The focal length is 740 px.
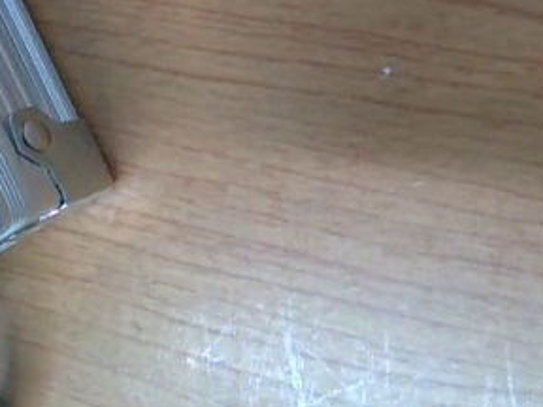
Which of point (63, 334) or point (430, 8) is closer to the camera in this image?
point (430, 8)

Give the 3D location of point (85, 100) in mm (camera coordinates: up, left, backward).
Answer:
(21, 38, -153)

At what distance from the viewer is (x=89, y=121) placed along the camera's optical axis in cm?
15.4

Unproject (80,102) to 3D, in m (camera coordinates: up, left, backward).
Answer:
(0.021, 0.039, -0.154)

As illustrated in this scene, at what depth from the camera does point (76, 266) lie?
164mm

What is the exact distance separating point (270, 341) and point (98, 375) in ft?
0.145

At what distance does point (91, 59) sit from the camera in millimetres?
150

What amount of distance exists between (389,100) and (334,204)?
2.2 centimetres

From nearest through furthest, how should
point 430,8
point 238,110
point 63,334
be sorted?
1. point 430,8
2. point 238,110
3. point 63,334

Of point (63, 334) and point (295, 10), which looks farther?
point (63, 334)

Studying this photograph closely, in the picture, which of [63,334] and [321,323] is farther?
[63,334]

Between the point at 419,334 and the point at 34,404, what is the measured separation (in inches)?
3.74

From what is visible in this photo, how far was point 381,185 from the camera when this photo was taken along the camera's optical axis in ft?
0.423

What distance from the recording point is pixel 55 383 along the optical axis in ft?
0.573

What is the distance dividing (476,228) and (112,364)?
8.6 cm

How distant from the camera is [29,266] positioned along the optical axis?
0.170m

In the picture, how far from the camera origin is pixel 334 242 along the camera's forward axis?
0.136 metres

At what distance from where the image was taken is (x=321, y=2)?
12.6 centimetres

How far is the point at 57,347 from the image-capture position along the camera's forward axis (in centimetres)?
17.2

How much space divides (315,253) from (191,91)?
39 millimetres

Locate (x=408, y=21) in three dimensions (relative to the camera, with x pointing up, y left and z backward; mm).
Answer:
(30, -23, -120)

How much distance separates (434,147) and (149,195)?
0.195 feet

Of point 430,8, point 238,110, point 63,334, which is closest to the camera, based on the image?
point 430,8
